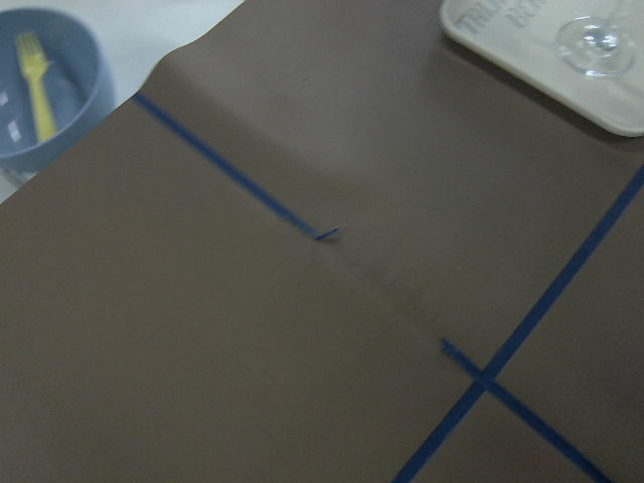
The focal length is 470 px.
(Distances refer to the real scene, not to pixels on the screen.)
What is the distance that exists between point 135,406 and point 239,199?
182mm

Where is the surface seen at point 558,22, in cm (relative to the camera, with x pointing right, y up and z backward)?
(22.9, 21.5, -45.1)

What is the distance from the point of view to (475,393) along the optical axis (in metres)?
0.34

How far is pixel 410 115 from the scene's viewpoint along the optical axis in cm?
42.6

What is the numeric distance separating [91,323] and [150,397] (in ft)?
0.26

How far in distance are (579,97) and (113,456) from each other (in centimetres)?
48.7

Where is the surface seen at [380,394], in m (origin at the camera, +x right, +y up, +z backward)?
(0.043, -0.111, -0.345)

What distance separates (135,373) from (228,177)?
178mm

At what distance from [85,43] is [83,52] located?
10mm

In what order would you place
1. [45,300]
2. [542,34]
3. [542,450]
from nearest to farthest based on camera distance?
[542,450] → [45,300] → [542,34]

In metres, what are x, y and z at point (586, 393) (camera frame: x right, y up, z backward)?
(0.191, -0.108, -0.338)

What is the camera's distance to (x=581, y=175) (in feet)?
1.30

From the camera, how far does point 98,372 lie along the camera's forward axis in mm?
360

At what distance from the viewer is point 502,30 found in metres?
0.45

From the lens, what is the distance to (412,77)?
1.443ft

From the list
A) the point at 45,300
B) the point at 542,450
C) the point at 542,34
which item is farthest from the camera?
the point at 542,34

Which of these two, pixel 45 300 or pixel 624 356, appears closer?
pixel 624 356

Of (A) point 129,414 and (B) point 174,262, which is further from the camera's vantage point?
(B) point 174,262

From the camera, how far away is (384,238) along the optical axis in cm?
38.6

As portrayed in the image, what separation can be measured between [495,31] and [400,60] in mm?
97

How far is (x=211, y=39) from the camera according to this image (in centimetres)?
46.8

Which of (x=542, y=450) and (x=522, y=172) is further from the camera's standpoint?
(x=522, y=172)

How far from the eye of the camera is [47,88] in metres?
0.48
